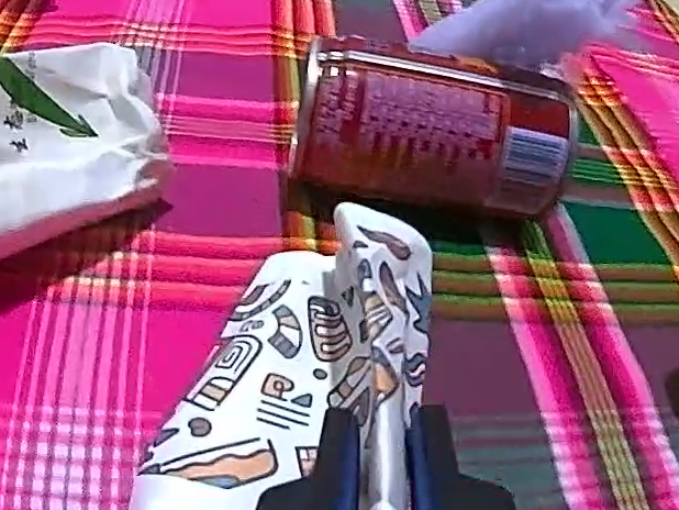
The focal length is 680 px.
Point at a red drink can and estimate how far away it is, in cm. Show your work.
Location: (392, 123)
Endpoints: (299, 105), (574, 156)
Span in the image = sqrt((574 - 299)**2 + (156 - 105)**2) = 280 px
Real span ~ 8.6 cm
Distance = focal length * real span / span in the image = 680 * 8.6 / 280 = 20.9 cm
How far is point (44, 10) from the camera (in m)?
0.275
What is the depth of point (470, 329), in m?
0.196
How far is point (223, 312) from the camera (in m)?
0.181
